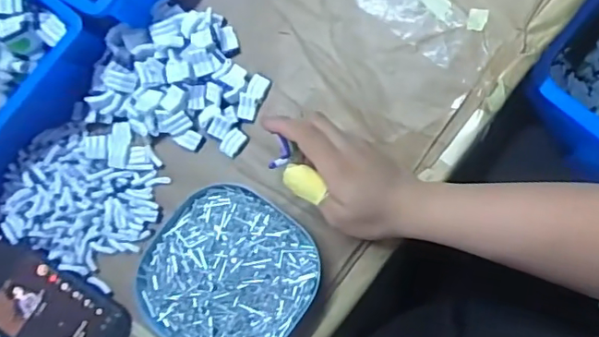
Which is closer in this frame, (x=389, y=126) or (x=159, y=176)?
(x=389, y=126)

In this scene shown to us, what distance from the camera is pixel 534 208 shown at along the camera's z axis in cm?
38.4

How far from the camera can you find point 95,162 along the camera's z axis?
55.2 centimetres

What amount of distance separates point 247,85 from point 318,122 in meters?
0.110

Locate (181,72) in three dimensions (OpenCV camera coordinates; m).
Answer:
(-0.104, -0.090, 0.530)

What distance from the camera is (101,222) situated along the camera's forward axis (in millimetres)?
552

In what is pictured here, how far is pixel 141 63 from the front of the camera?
0.538 meters

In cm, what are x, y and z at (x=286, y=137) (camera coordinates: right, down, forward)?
(-0.7, -2.6, 44.6)

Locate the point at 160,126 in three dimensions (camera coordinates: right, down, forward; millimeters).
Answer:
(-123, -40, 538)

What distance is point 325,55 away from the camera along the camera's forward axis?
0.509 m

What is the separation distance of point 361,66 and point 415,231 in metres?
0.166

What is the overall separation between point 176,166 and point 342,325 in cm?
21.8

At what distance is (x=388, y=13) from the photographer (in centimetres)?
49.9

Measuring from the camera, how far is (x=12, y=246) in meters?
0.576

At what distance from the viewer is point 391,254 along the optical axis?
0.488 metres

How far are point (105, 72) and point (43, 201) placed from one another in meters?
0.133

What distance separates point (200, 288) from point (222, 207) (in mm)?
74

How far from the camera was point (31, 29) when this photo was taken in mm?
515

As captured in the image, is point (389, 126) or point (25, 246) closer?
point (389, 126)

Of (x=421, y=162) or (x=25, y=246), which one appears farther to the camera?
(x=25, y=246)

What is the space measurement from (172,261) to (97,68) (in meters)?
0.191
